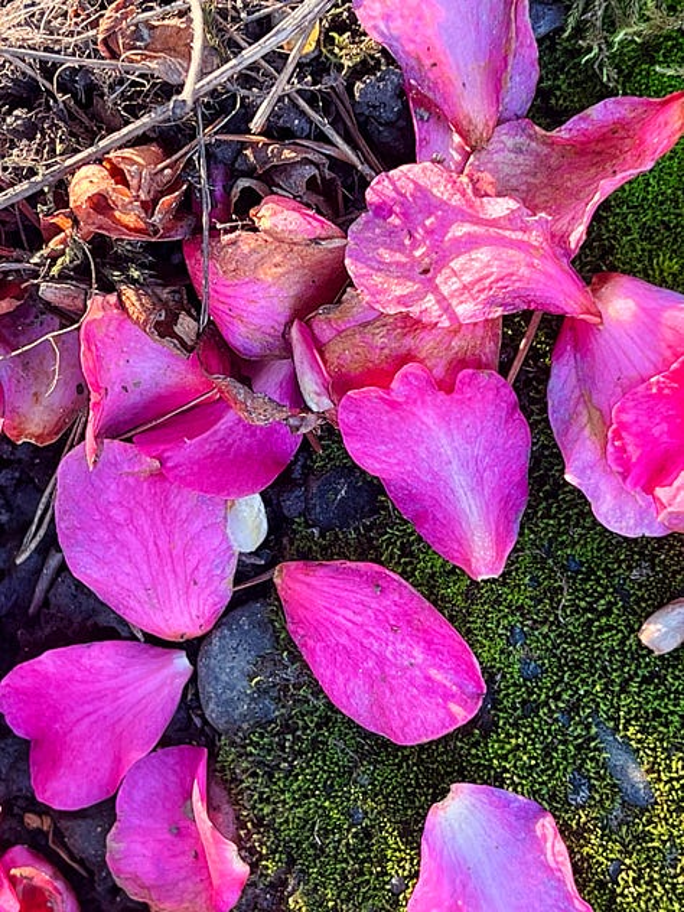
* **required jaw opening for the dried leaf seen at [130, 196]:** 2 centimeters
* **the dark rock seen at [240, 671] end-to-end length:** 3 centimeters
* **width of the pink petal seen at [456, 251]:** 3 centimeters
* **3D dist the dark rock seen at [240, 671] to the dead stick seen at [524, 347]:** 9 centimeters
